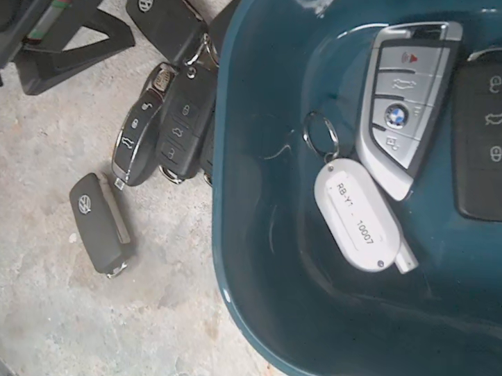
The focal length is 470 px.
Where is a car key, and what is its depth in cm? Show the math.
Location: (494, 84)
Endpoints: (495, 47), (497, 221)
Size in the image = √((497 - 495)² + (221 - 47)²) = 174 px
True size ≈ 6.9 cm
Depth = focal length · true size / size in the image = 470 · 6.9 / 174 = 18.6 cm
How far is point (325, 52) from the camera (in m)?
0.249
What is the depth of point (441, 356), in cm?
19.3
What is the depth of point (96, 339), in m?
0.345
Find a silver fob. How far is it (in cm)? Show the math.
Location: (416, 50)
Endpoints: (363, 93), (438, 115)
Size in the image = √((438 - 363)² + (115 - 93)²) = 78 px
True size ≈ 3.6 cm
Depth = focal length · true size / size in the image = 470 · 3.6 / 78 = 21.7 cm
